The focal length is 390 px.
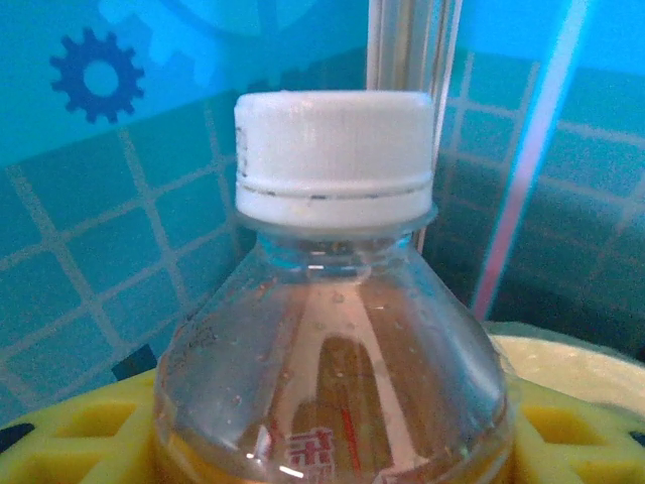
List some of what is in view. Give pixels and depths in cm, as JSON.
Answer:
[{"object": "white-capped bottle", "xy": [332, 333], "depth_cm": 6.4}, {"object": "blue wall", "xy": [101, 252], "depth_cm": 16.2}]

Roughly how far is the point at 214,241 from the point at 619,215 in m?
0.231

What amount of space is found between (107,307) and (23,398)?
4.8 cm

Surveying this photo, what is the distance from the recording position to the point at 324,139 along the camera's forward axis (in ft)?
0.215

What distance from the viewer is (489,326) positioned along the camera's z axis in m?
0.205

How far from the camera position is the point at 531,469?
2.38 inches

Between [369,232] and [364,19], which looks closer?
[369,232]

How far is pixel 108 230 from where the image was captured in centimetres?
16.0

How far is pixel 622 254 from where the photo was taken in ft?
0.770

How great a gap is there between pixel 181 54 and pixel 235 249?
0.338ft

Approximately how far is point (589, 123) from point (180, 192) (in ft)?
0.715

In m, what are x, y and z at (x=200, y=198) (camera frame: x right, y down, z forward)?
(-0.059, -0.021, 0.188)

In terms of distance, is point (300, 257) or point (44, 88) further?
point (44, 88)

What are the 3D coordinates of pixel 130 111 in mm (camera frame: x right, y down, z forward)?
(-73, -49, 148)

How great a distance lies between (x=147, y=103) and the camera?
151mm

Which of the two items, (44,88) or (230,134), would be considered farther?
(230,134)

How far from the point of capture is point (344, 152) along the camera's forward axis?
0.218 feet

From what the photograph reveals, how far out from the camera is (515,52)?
0.220m
